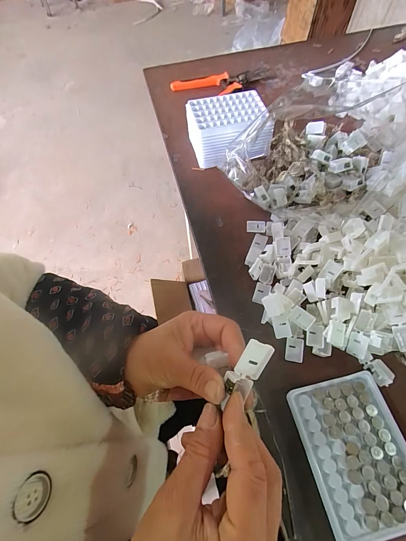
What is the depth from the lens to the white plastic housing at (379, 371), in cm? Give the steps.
Edges: (369, 360), (390, 385)
Physical size across the view ≈ 3.7 cm
Size in the image = √((390 − 369)² + (385 − 360)²) = 33 px
Focal length ≈ 270 px
Distance from the camera = focal length × physical size / size in the image = 270 × 3.7 / 33 = 30.3 cm
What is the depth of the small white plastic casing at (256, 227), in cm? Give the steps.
Edges: (246, 226), (265, 227)
Physical size across the view ≈ 2.9 cm
Size in the image = √((265 − 246)² + (227 − 226)²) = 19 px
Distance from the camera = focal length × physical size / size in the image = 270 × 2.9 / 19 = 41.2 cm
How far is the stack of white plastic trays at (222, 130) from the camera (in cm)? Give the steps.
Edges: (188, 137), (273, 122)
Physical size across the view ≈ 15.0 cm
Size in the image = √((273 − 188)² + (137 − 122)²) = 86 px
Distance from the camera = focal length × physical size / size in the image = 270 × 15.0 / 86 = 47.1 cm
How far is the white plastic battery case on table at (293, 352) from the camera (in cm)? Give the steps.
Edges: (294, 337), (294, 362)
Physical size across the view ≈ 3.1 cm
Size in the image = 362 − 337 = 25 px
Distance from the camera = focal length × physical size / size in the image = 270 × 3.1 / 25 = 33.5 cm
